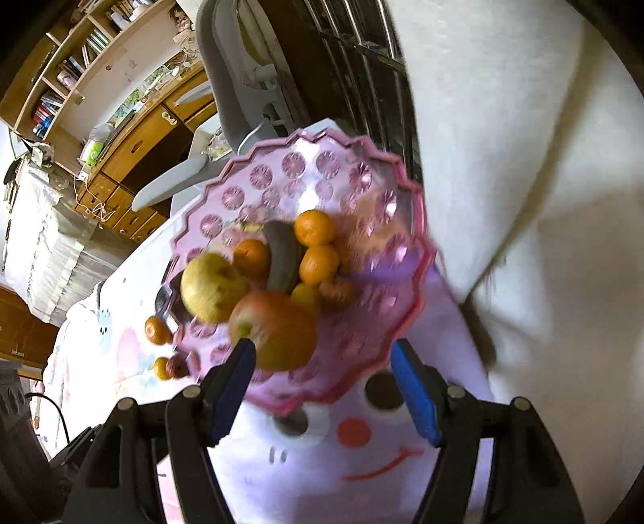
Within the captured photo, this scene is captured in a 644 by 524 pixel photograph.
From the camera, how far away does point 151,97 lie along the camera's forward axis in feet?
2.60

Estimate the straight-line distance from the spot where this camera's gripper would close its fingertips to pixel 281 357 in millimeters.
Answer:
50

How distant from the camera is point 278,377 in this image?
0.18 m

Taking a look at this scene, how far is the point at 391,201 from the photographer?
0.667ft

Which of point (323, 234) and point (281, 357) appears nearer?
point (281, 357)

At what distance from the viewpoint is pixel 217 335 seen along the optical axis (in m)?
0.23

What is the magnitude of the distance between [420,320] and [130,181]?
1.50 meters

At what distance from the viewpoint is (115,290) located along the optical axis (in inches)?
16.16

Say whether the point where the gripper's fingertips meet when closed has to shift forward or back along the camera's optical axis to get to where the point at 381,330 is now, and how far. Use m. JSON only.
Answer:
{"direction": "forward", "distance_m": 0.033}

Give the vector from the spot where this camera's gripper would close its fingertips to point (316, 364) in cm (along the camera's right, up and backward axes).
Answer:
(-0.6, -3.0, -5.0)

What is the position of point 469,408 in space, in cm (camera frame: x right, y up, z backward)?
(4.8, -4.3, -6.2)

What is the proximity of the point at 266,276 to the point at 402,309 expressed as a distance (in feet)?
0.48

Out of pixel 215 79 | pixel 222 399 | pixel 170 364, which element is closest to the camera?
pixel 222 399

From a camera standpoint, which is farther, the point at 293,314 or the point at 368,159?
the point at 368,159

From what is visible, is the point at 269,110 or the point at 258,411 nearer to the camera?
the point at 258,411

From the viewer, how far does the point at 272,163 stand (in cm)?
26.5

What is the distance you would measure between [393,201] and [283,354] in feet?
0.51

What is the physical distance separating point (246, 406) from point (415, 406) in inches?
8.75

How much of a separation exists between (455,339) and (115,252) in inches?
70.32

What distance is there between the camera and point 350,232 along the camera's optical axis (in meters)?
0.25

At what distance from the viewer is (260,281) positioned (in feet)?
0.82

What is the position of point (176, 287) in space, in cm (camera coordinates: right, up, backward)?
(-16.4, -1.2, -24.3)

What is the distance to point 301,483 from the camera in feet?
0.64

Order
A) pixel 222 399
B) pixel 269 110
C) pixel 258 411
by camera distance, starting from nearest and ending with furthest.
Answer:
1. pixel 222 399
2. pixel 258 411
3. pixel 269 110

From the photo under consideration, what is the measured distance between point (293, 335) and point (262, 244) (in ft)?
0.40

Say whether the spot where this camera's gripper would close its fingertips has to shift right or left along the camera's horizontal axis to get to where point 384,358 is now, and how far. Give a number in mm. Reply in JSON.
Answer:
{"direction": "right", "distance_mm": 39}

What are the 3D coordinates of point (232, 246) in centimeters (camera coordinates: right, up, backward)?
(-11.0, 3.6, -28.6)
